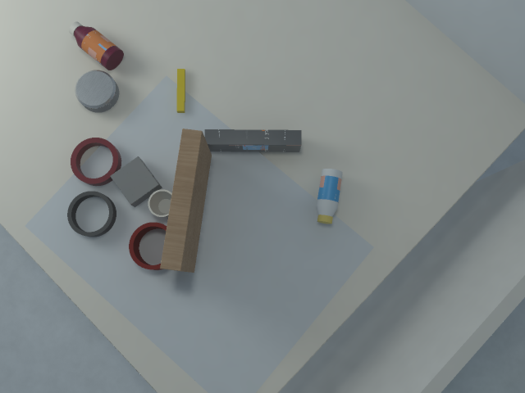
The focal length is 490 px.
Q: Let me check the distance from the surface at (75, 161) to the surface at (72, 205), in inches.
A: 4
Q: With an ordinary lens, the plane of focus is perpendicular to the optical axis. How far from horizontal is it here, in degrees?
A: 10
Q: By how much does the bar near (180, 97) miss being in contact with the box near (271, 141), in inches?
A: 3
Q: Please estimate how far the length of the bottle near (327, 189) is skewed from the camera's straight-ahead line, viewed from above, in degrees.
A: 9
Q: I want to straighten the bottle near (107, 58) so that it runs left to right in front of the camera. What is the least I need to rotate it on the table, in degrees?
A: 39
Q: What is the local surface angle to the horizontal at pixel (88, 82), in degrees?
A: 0
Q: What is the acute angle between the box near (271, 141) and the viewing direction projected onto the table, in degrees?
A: 90
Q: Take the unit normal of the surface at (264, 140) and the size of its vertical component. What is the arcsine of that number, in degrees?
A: 88
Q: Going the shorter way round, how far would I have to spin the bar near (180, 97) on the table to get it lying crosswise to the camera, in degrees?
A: 89
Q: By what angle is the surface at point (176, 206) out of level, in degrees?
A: 0
